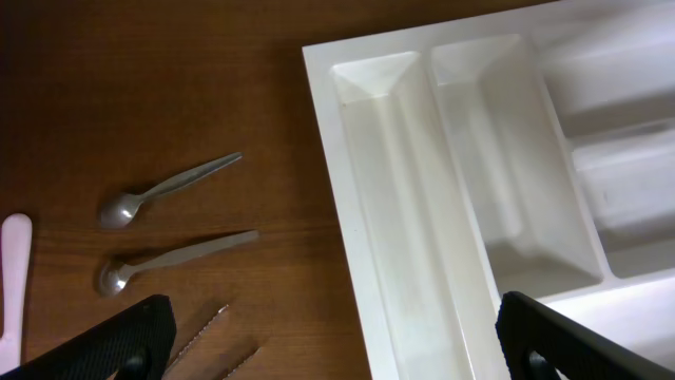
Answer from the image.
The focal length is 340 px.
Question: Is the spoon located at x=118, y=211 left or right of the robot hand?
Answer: left

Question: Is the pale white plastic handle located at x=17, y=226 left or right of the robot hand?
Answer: left

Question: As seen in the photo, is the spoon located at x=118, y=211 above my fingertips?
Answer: yes

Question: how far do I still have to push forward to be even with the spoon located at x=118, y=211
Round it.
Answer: 17 cm

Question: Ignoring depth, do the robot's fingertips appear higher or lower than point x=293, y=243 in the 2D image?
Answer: lower

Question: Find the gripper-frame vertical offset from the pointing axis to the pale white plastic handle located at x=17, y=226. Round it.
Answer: down 8 cm

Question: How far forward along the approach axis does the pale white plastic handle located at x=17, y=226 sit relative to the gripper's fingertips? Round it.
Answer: 16 cm

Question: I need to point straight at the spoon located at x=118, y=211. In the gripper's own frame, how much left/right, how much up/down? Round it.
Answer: left 18 cm / down 7 cm

